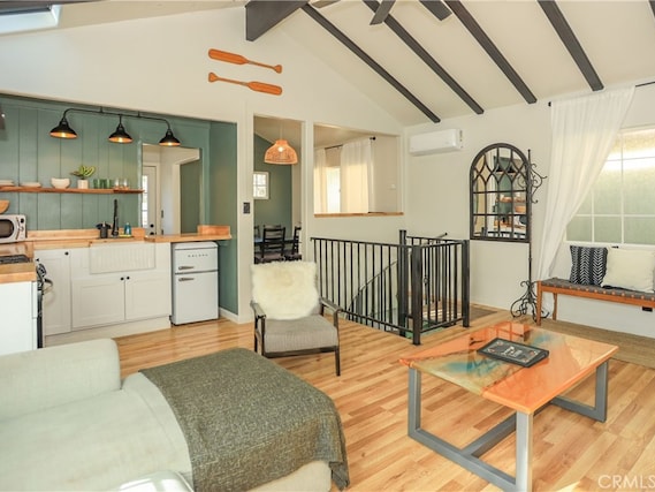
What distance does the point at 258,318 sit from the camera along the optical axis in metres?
3.19

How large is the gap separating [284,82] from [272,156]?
1053mm

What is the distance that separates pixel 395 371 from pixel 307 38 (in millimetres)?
4035

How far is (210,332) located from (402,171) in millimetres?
3744

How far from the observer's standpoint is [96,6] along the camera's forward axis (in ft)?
11.3

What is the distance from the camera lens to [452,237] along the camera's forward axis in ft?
19.2

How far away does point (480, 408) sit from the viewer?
105 inches

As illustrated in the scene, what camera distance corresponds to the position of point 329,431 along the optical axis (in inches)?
67.6

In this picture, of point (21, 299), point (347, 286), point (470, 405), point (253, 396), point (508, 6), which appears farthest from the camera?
point (347, 286)

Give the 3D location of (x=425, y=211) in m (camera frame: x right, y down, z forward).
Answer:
(1.47, -0.52, 6.17)

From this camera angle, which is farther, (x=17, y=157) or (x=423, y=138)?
(x=423, y=138)

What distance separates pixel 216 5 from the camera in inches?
171

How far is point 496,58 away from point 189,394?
428 centimetres

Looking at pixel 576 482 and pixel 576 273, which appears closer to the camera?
pixel 576 482

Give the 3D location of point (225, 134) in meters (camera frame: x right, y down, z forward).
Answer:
(-1.24, -1.35, 5.01)

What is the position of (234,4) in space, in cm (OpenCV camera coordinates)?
(-101, -261, 448)

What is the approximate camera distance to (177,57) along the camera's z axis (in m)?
4.31

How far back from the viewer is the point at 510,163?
514cm

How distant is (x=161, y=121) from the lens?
5205mm

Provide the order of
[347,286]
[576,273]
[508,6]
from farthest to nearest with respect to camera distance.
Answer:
[347,286] > [576,273] > [508,6]

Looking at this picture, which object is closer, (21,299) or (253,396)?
(253,396)

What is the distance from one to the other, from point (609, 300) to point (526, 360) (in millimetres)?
2471

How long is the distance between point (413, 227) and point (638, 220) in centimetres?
284
